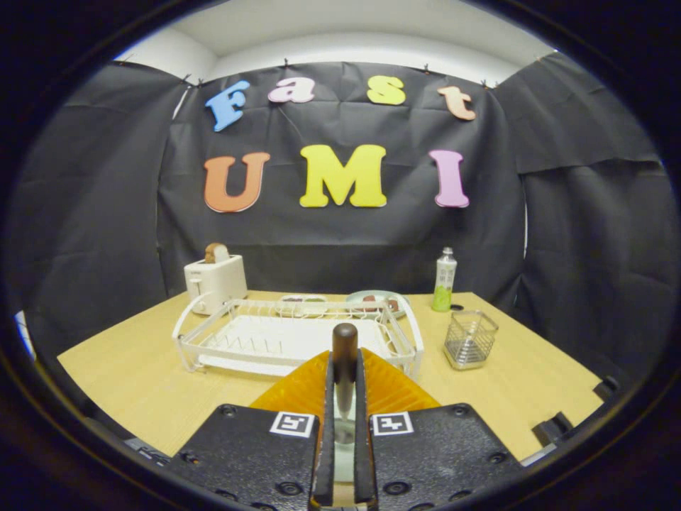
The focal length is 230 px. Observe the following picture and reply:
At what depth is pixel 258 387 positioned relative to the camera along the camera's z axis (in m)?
0.28

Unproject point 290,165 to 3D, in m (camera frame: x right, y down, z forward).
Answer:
(-0.207, -0.423, 0.857)

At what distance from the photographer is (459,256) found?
0.89m

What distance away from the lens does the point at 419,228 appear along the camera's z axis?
88.4 centimetres

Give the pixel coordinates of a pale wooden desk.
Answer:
(128, 372)

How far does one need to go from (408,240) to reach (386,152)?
0.43m

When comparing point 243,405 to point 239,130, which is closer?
point 243,405

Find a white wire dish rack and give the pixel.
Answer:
[298, 337]

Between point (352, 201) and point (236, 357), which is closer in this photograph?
point (236, 357)

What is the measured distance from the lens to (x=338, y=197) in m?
0.88

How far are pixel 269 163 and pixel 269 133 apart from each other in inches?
6.73

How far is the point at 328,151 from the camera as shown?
2.796ft

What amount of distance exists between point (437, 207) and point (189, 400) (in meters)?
1.03

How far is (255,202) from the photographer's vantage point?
0.87 metres

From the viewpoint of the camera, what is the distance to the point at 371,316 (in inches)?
22.35

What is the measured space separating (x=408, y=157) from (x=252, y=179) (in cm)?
66.2

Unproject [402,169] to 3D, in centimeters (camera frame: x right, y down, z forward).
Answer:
(25.5, -41.3, 86.4)

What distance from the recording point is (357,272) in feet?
3.00
